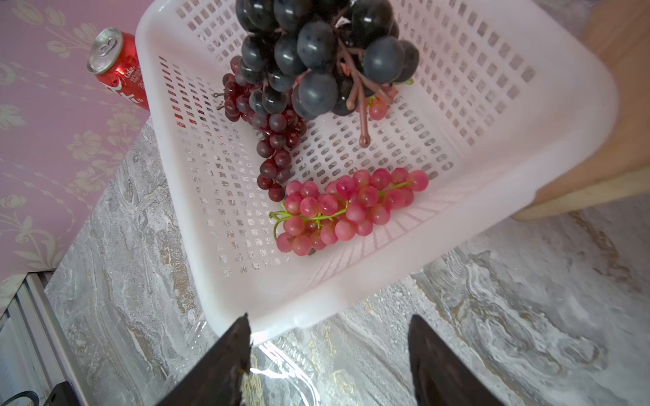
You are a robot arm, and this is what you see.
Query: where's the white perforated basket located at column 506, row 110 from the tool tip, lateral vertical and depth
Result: right: 126 millimeters; up: 68 millimeters; forward: 107 millimeters
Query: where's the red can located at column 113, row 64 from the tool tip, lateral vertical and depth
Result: left: 226 millimeters; up: 99 millimeters; forward: 210 millimeters
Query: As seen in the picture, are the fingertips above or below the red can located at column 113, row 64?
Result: below
